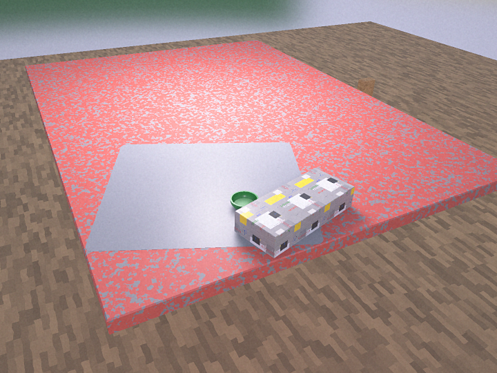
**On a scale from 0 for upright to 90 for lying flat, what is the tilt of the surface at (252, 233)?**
0 deg

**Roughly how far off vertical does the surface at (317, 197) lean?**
90 deg

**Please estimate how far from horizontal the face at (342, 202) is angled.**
90 deg

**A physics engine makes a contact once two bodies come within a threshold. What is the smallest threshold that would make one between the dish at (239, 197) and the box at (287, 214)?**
1.8cm

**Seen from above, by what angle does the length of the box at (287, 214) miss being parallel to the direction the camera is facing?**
45 deg

